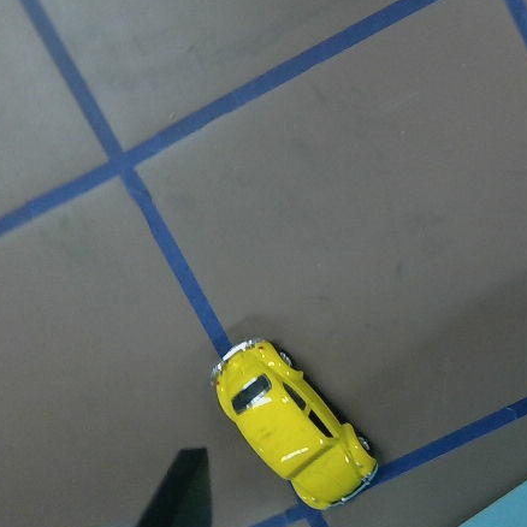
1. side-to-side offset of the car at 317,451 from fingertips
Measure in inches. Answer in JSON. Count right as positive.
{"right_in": -0.9}
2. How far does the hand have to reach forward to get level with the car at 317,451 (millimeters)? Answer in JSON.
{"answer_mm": 147}
